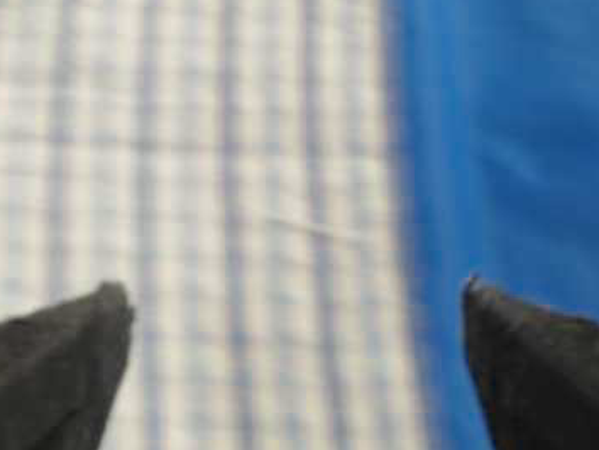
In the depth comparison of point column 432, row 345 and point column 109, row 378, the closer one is point column 109, row 378.
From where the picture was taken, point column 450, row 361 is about 32.2 cm away.
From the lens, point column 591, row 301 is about 33.4 cm away.
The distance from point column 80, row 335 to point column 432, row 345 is 20.0 cm.
